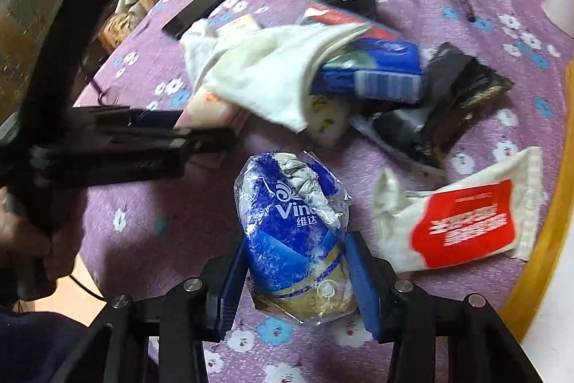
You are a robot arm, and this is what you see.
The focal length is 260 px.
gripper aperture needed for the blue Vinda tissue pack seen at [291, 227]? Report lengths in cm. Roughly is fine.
I'd say 5 cm.

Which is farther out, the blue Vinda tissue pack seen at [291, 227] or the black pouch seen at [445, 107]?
The black pouch is deeper.

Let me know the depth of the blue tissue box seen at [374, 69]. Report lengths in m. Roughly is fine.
The blue tissue box seen at [374, 69] sits about 0.13 m away.

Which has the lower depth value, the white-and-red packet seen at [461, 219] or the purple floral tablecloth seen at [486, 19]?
The white-and-red packet is nearer the lens.

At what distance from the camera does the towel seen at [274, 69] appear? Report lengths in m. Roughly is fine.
About 0.15 m.

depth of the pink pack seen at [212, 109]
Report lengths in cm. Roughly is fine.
Approximately 19 cm.

